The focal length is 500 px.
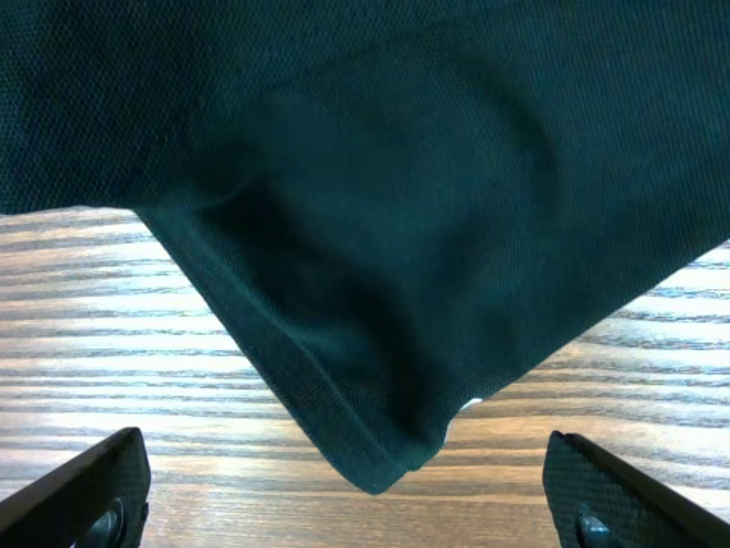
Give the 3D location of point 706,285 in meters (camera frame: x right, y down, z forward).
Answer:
(0.087, 0.003, 0.127)

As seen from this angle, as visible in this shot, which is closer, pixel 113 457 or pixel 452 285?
pixel 113 457

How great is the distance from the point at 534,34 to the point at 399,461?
12.0 cm

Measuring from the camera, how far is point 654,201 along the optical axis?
0.379ft

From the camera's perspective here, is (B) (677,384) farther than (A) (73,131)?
Yes

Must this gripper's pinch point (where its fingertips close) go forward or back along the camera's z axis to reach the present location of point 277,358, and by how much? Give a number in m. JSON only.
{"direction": "forward", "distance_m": 0.050}

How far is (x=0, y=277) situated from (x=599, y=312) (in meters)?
0.183

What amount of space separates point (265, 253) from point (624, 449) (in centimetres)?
13.0

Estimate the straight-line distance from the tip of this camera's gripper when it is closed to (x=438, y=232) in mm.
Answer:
58

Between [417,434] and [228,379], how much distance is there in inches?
2.59

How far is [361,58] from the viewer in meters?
0.105

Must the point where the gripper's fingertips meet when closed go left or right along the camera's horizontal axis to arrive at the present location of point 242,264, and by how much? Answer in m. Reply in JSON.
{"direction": "left", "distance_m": 0.030}

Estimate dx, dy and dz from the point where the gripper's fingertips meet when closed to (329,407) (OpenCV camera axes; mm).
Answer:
(-9, 5, 52)

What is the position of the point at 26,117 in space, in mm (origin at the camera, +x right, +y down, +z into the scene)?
(-64, -29, 91)

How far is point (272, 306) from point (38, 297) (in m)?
0.087

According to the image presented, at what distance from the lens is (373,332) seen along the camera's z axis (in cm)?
14.0

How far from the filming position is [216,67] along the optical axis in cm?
9.8

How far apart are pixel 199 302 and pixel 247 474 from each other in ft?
0.270

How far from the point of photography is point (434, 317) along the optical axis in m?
0.138

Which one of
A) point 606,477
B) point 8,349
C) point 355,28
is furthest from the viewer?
point 8,349

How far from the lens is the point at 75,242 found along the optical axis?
0.146 metres

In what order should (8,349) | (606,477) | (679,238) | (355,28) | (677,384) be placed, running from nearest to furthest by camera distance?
(606,477)
(355,28)
(679,238)
(677,384)
(8,349)

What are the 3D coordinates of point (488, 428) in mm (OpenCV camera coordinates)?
(41, 51, 162)

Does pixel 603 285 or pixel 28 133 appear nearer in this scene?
pixel 28 133

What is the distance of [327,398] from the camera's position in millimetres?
146

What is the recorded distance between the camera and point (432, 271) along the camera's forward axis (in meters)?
0.131

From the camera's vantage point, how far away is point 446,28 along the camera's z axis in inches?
3.97
